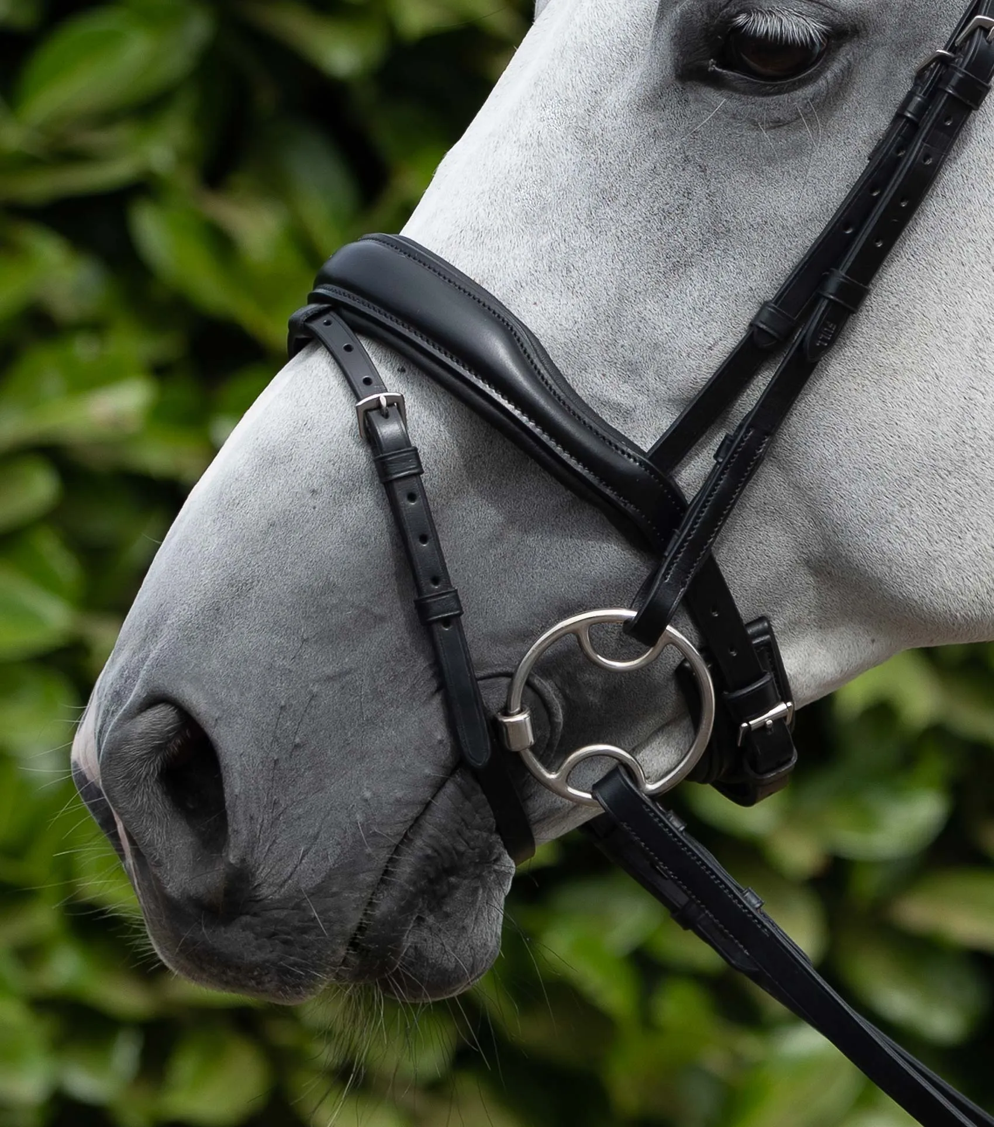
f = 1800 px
1. Width of the snaffle bit ring please. Round it. Reply in plain English.
It measures about 7 centimeters.
